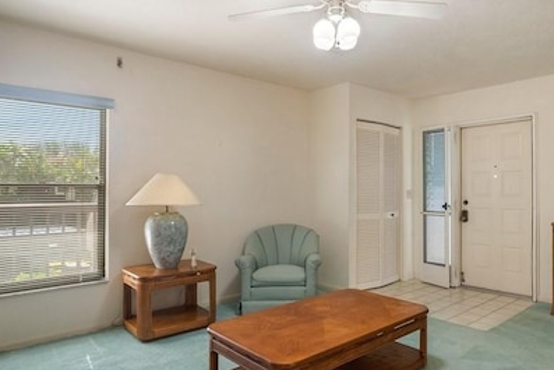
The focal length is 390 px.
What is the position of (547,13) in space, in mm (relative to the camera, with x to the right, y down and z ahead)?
(1871, -1189, 2474)

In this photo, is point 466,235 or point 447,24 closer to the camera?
point 447,24

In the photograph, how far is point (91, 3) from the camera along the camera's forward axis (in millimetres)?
2851

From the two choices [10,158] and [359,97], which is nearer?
[10,158]

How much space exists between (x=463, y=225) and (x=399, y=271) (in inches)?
40.4

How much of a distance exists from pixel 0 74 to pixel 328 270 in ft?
11.5

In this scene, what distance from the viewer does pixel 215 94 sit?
14.0 feet

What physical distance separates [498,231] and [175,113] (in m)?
3.79

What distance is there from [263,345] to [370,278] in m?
2.86

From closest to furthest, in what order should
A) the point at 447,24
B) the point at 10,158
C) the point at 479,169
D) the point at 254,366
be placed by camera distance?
the point at 254,366
the point at 447,24
the point at 10,158
the point at 479,169

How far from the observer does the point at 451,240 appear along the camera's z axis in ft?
15.1

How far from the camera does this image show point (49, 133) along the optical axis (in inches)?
136

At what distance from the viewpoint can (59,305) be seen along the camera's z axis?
3.47 metres

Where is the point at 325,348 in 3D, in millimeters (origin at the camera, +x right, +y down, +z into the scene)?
(260, 836, 1993)

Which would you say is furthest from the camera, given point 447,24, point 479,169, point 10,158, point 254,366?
point 479,169

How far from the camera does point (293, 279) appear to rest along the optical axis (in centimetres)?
369

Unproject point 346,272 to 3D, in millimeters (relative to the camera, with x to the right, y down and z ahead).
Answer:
(819, 1010, 4434)

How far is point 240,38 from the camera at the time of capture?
329 cm

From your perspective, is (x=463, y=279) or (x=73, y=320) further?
(x=463, y=279)

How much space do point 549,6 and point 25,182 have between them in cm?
399

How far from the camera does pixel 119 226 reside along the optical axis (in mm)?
3717

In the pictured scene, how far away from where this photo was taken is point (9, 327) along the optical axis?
3.28m

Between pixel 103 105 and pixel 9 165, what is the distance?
0.82 metres
